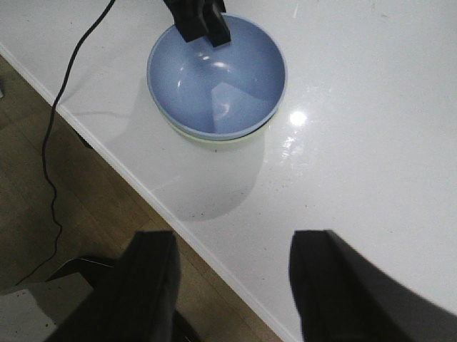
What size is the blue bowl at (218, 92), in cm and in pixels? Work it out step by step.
Physical span ≈ 13.7 cm
Edges: (151, 93), (284, 65)
Apparent span = √((284 - 151)² + (93 - 65)²) = 136 px
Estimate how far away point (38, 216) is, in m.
1.105
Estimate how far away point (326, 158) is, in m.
0.400
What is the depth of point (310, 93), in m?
0.435
